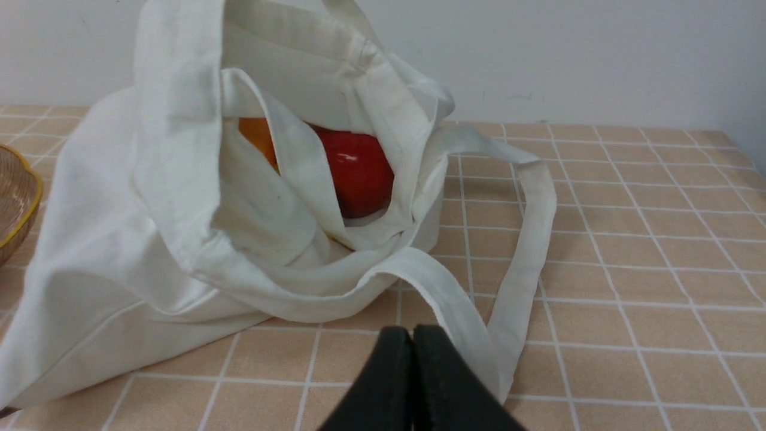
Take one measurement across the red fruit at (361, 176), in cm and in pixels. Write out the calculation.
Actual size ~ 6.3 cm
Opposite edges: (345, 132), (374, 212)
Size in the image = sqrt((374 - 345)**2 + (212 - 132)**2) = 85 px
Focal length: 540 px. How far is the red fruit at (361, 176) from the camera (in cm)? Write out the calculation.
Depth = focal length * actual size / size in the image = 540 * 6.3 / 85 = 40.0 cm
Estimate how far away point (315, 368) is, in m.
0.318
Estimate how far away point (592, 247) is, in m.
0.429
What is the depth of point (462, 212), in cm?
46.4
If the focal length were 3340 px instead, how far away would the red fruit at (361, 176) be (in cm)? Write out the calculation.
Depth = focal length * actual size / size in the image = 3340 * 6.3 / 85 = 247.6 cm
